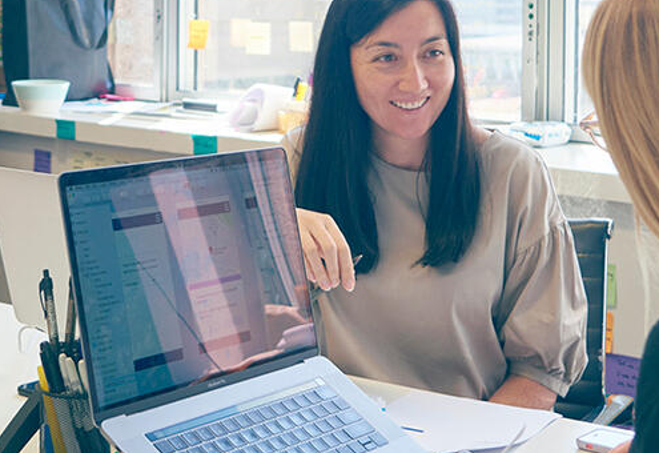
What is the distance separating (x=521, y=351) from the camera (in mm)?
1719

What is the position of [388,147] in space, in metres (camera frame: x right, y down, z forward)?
(0.10, -0.14, 1.87)

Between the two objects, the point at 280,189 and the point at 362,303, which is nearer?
the point at 280,189

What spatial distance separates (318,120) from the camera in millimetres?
1862

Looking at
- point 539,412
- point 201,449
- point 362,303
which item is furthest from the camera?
point 362,303

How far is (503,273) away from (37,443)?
80 centimetres

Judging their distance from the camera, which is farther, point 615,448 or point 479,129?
point 479,129

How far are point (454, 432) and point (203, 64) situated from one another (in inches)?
98.3

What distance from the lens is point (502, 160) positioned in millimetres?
1800

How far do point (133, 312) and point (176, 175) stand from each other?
160 millimetres

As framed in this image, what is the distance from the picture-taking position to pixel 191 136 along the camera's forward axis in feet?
9.91

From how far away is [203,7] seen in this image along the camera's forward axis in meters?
3.57

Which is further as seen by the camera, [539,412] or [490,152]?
[490,152]

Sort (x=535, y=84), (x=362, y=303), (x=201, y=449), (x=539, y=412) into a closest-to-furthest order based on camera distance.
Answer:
(x=201, y=449)
(x=539, y=412)
(x=362, y=303)
(x=535, y=84)

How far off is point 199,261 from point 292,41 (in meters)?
2.21

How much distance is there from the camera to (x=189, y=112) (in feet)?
11.3

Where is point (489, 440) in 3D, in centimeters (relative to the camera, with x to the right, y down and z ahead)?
(20, 26, 130)

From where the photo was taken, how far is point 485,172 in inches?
70.9

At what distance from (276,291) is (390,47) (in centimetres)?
69

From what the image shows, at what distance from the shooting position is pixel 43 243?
156 centimetres

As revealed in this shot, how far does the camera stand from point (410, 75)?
177cm

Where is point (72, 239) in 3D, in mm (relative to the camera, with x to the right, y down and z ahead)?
(-259, 13, 1083)

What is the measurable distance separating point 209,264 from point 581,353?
801 millimetres
